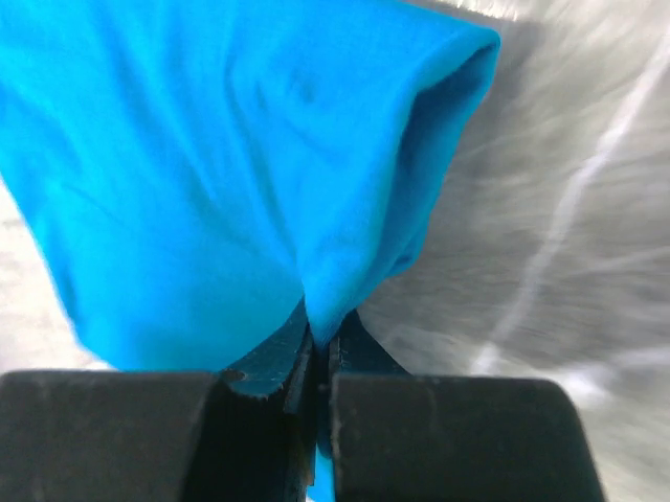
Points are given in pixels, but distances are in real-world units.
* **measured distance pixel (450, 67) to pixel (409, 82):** 1.0 cm.
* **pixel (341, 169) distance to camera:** 11.9 cm.
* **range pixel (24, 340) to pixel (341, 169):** 48.9 cm.
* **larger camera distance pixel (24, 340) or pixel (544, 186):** Pixel (24, 340).
